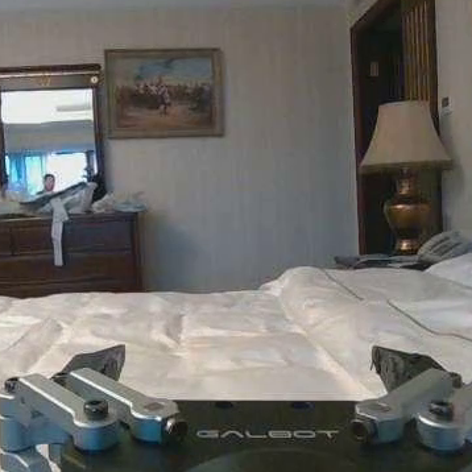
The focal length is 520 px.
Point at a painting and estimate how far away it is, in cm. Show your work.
Pixel: (165, 91)
Endpoints: (107, 93), (220, 93)
Apparent size = 220 - 107 = 113 px
True size ≈ 79.2 cm
Depth = focal length * true size / apparent size = 520 * 79.2 / 113 = 364.5 cm
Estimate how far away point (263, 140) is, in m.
3.722
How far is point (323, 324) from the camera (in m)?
1.036
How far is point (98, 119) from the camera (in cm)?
356.4
